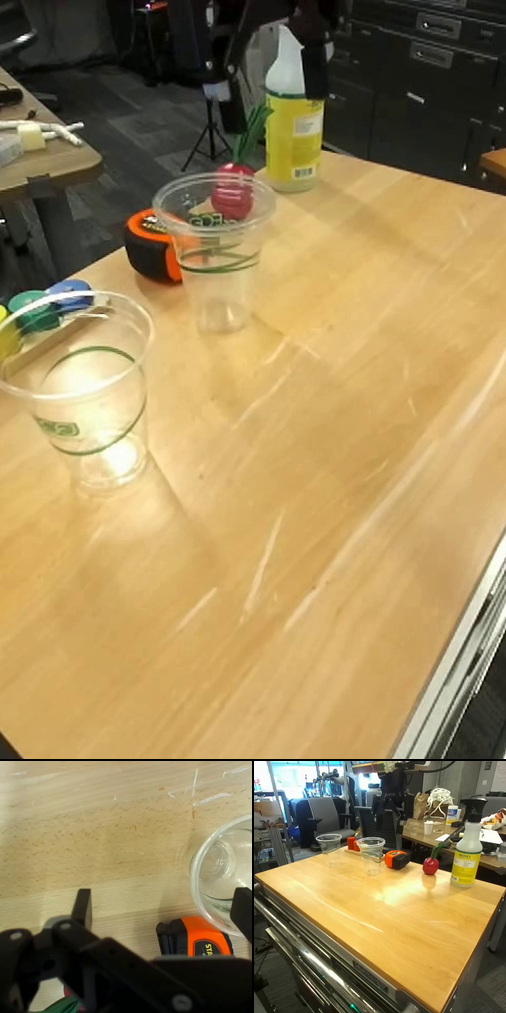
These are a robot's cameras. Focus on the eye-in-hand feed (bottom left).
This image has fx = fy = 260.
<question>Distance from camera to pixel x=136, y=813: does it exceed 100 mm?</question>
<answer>yes</answer>
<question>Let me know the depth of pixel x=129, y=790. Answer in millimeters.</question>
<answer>279 mm</answer>
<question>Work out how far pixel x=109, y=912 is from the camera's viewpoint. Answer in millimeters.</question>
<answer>313 mm</answer>
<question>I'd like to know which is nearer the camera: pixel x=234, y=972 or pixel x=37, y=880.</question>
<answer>pixel x=234, y=972</answer>
